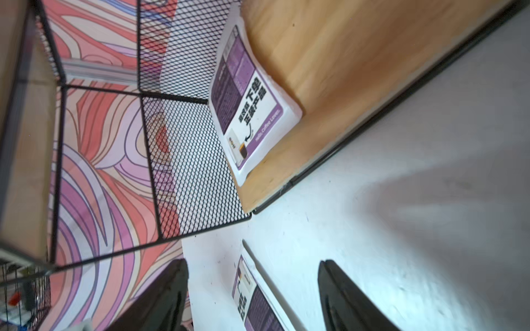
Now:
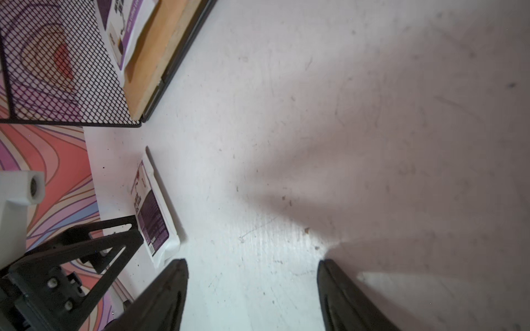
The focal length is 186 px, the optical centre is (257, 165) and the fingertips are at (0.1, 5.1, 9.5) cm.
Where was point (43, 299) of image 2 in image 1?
out of view
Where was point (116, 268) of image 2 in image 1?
out of view
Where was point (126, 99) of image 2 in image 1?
[240, 198]
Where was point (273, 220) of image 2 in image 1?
out of view
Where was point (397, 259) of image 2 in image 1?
out of view
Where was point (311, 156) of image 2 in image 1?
out of view
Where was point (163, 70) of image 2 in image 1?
[295, 175]
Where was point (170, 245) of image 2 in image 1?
out of view
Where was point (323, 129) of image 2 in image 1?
out of view
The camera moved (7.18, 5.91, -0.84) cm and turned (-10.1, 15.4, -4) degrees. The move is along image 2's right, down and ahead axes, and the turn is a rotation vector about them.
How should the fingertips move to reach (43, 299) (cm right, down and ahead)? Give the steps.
Match in image 1: out of view, so can't triangulate
Depth ≈ 14.1 cm
Right of the camera ≈ -16.3 cm
Down from the camera ≈ 9.5 cm
Offset = (right, down, depth) - fingertips = (-16.3, 9.5, 14.1) - (0.1, 5.1, 9.5) = (-16.4, 4.4, 4.6) cm
Between the fingers? no
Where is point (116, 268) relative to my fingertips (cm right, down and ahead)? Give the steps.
Match in image 1: out of view, so can't triangulate
Depth ≈ 17.3 cm
Right of the camera ≈ -13.2 cm
Down from the camera ≈ 9.0 cm
Offset = (right, down, depth) - fingertips = (-13.2, 9.0, 17.3) - (0.1, 5.1, 9.5) = (-13.3, 3.9, 7.8) cm
Between the fingers? no
